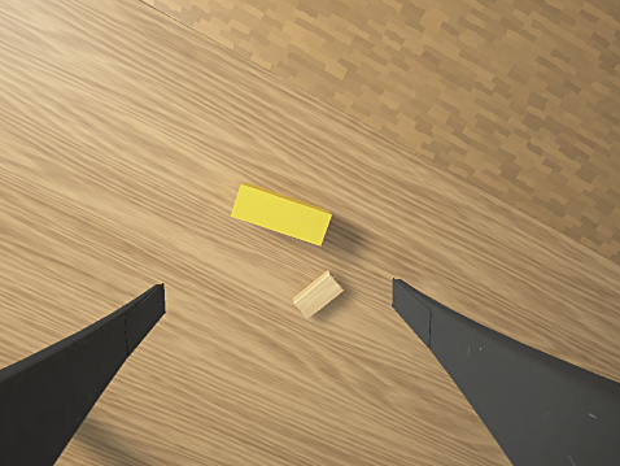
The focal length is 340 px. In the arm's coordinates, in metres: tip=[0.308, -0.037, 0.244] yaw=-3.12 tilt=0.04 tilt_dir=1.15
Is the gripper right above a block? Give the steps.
Block: at (280, 213)
Going straight down, the gripper lands at: (282, 208)
Gap right in the picture ~ -0.001 m
Gap up in the picture ~ -0.005 m
Picture right, in the arm's axes = (cos(yaw), sin(yaw)) = (cos(-3.12), sin(-3.12)) = (-1.000, -0.022)
Picture up, in the arm's axes = (-sin(yaw), cos(yaw)) = (0.022, -1.000)
Move = gap right * picture right + gap up * picture up = -0.001 * (-1.000, -0.022) + (-0.005) * (0.022, -1.000) = (0.001, 0.005) m
Target = tip + move = (0.308, -0.037) + (0.001, 0.005) = (0.309, -0.032) m
Distance to move = sqrt(0.001**2 + 0.005**2) = 0.005 m
Lined up (within 0.02 m)? 0.005 < 0.02, so yes
